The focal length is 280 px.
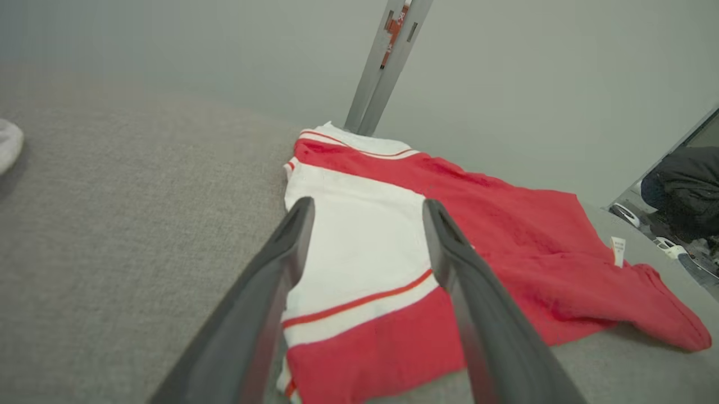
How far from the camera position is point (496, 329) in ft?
0.200

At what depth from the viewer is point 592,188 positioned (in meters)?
0.907

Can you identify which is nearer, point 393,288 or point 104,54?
point 393,288

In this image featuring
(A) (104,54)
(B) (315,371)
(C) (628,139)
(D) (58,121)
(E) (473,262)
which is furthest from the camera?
(C) (628,139)

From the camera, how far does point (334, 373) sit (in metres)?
0.124

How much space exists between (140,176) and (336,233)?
137mm

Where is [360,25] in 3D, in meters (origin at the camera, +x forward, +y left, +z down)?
(0.527, -0.003, -0.326)

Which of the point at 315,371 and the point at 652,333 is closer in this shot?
the point at 315,371

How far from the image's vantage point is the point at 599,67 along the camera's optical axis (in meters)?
0.635

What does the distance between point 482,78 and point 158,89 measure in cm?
62.0

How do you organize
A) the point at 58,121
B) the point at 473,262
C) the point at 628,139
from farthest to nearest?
the point at 628,139 > the point at 58,121 > the point at 473,262

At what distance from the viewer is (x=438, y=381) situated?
146 mm

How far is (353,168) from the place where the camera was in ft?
0.863

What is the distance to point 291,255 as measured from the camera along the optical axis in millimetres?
82

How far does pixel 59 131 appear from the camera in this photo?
0.185 m

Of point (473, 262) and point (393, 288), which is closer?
point (473, 262)

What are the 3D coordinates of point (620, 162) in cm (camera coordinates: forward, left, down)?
(84.4, -83.4, -9.8)

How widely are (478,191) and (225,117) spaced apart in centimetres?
29.3

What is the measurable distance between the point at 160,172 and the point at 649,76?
3.422ft

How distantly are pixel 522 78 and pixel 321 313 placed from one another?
0.716m

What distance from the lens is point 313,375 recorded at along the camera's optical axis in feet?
0.397

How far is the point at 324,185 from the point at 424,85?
49.0 centimetres

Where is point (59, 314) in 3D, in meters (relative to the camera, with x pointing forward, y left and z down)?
(0.109, 0.129, 0.052)
